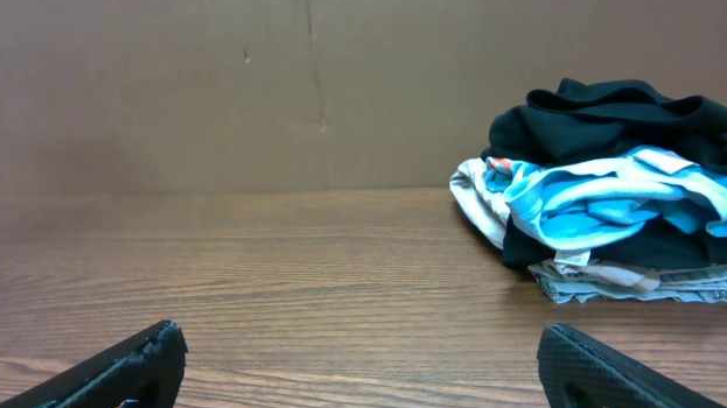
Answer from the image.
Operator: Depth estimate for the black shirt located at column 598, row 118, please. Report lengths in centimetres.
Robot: 32.0 cm
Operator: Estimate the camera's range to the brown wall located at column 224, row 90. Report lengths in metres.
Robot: 0.580 m
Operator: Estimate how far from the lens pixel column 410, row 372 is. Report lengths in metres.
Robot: 0.307 m
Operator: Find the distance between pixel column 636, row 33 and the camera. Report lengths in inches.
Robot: 19.7 in
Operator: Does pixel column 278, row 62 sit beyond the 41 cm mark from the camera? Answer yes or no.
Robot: yes
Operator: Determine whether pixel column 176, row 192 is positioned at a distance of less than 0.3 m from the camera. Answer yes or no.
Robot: no
